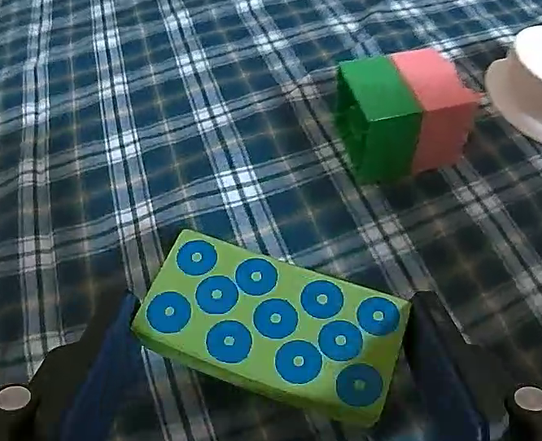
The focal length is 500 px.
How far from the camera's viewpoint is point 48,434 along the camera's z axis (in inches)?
2.78

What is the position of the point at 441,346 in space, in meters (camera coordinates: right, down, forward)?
(0.034, 0.026, 0.096)

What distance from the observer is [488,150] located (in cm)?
17.8

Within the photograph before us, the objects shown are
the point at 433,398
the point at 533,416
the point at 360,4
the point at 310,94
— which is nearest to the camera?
the point at 533,416

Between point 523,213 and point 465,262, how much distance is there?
0.032m

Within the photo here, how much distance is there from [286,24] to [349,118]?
91mm

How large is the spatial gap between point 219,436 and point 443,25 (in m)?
0.210

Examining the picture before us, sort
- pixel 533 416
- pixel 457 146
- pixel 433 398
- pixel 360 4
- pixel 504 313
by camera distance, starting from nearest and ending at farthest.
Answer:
pixel 533 416 < pixel 433 398 < pixel 504 313 < pixel 457 146 < pixel 360 4

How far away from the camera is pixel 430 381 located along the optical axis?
9.8cm

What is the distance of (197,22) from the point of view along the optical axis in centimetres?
23.9

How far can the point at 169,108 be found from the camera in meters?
0.201

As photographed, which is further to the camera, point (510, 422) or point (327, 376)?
point (327, 376)

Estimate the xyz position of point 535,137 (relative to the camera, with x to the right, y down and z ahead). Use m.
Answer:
(0.106, -0.031, 0.178)

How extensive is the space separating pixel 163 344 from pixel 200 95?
12.6 cm

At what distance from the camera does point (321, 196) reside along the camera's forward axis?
0.171 meters

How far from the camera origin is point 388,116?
0.149m

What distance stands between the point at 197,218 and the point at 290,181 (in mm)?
35

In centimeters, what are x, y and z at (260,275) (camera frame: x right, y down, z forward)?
(-0.2, 1.3, 11.7)

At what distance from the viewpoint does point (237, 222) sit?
0.546ft

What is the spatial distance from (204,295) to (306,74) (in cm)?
12.8

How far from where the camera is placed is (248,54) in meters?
0.220

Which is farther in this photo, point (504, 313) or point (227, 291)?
point (504, 313)

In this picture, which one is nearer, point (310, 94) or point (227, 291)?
point (227, 291)
